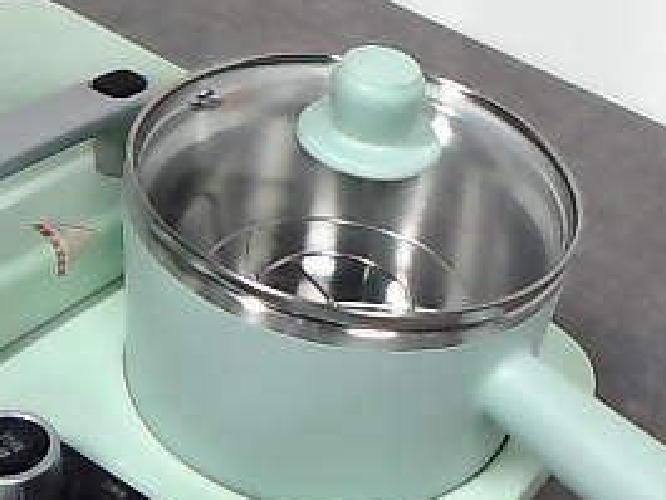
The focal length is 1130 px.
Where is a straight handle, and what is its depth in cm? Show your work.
Location: (599, 458)
Edge pixels: (569, 488), (628, 419)
Span in pixels = √((628 − 569)² + (488 − 419)²) = 91 px
Actual span ≈ 2.9 cm
Distance from the camera = focal length × actual span / span in pixels = 1130 × 2.9 / 91 = 36.0 cm
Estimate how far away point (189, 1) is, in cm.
77.8
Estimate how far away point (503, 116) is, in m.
0.428
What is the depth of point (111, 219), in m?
0.441
